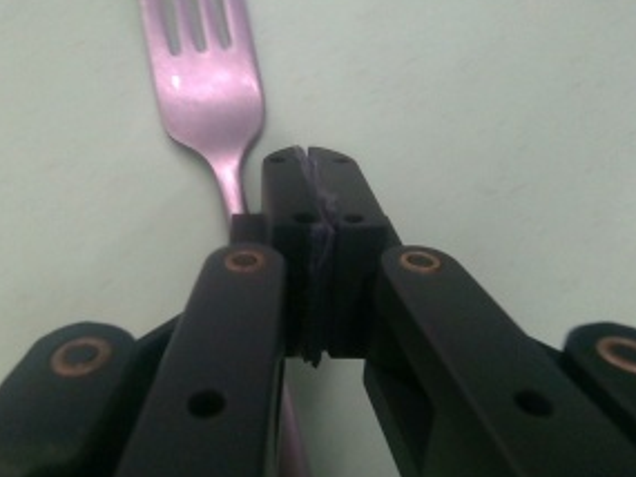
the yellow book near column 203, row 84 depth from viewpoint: Not in the image
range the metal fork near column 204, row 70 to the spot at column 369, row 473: 4.1 inches
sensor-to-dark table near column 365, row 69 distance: Not in the image
